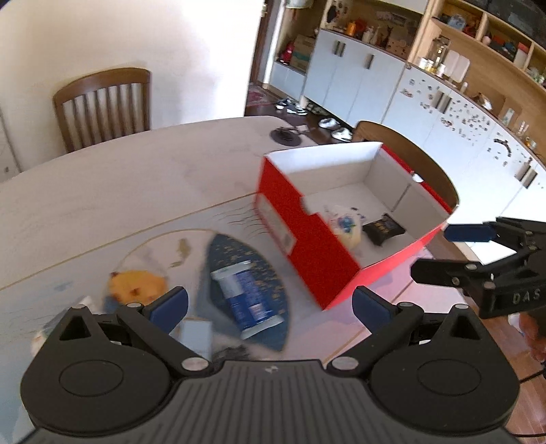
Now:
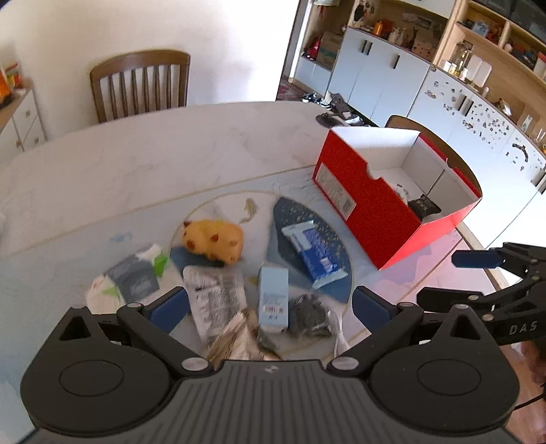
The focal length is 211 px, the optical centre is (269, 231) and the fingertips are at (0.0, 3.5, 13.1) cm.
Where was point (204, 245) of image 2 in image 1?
[127, 298]
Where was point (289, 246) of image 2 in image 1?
[220, 291]
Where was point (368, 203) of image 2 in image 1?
[305, 238]
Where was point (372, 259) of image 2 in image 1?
[317, 298]
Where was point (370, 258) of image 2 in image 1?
[314, 296]
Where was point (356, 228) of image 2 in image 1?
[298, 264]
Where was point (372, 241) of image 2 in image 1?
[314, 280]
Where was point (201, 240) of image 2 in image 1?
[124, 294]
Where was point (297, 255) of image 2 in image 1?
[227, 302]
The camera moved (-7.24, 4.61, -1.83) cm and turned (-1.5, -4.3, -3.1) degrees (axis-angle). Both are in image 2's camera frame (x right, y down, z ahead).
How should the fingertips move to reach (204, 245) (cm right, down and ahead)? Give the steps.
In image 1: (127, 298)
Lens distortion: too large to triangulate
Depth ≈ 22.9 cm
Right of the camera ≈ -7.3 cm
Down from the camera ≈ 1.5 cm
From the fingertips = (right, down, depth) - fingertips = (-7.3, 1.5, 22.9) - (0.0, 3.5, 13.1) = (-7.3, -2.0, 9.8) cm
If I closed now, would that point be between the fingertips? no
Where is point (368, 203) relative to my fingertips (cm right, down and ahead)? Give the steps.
In image 1: (305, 238)
Lens distortion: too large to triangulate
Depth ≈ 26.6 cm
Right of the camera ≈ 13.7 cm
Down from the camera ≈ -3.9 cm
From the fingertips = (right, down, depth) - fingertips = (13.7, -3.9, 26.6) - (0.0, 3.5, 13.1) = (13.7, -7.4, 13.5) cm
If I closed now, would that point be between the fingertips? no
